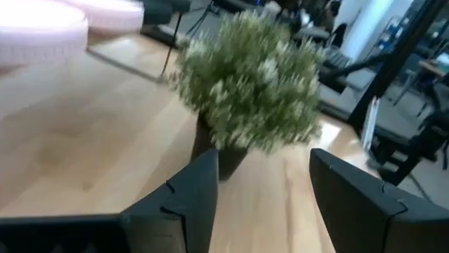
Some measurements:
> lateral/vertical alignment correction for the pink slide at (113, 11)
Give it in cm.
left by 13.7 cm, up by 5.9 cm
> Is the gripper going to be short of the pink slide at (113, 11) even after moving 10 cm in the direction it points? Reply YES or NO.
YES
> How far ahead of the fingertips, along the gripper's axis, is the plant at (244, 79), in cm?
19.5 cm
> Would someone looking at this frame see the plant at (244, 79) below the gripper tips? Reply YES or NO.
NO
